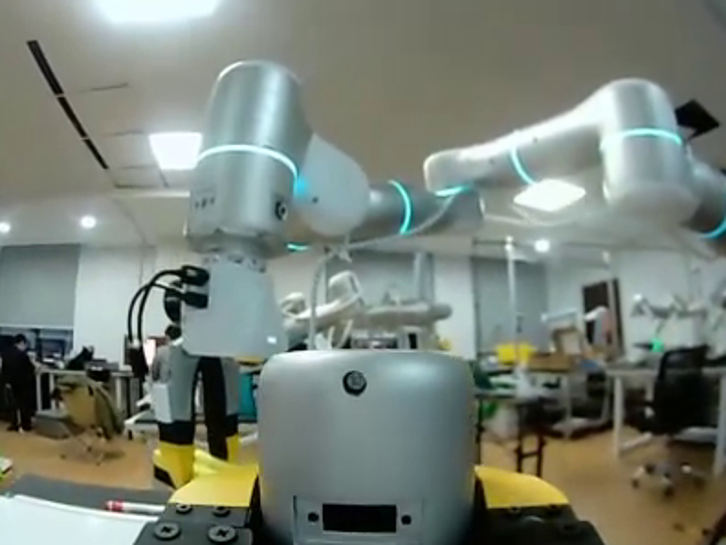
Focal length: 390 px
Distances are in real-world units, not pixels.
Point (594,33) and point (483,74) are 0.78 metres apart.
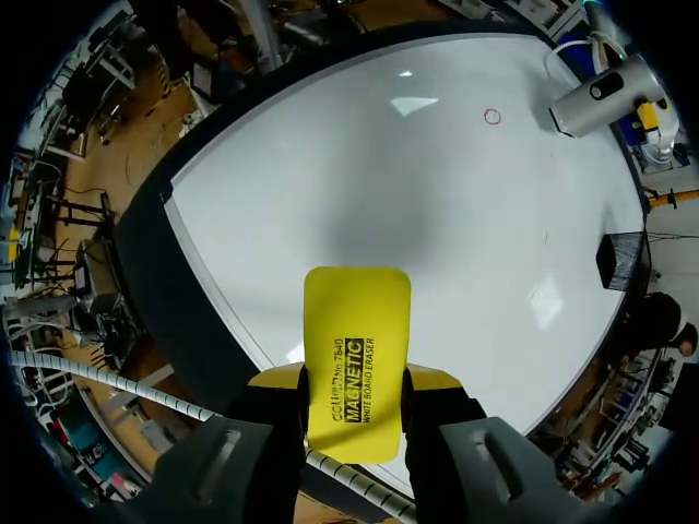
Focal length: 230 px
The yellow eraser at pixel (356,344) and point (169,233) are 0.25 metres apart.
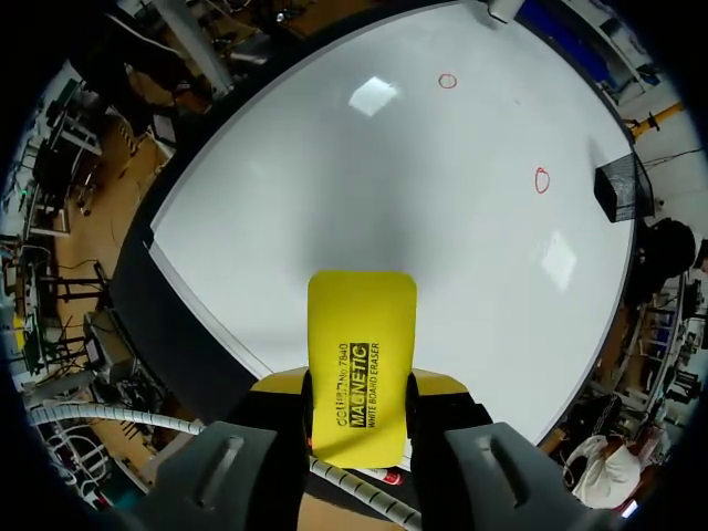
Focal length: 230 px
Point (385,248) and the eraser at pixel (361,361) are 0.12 metres apart.
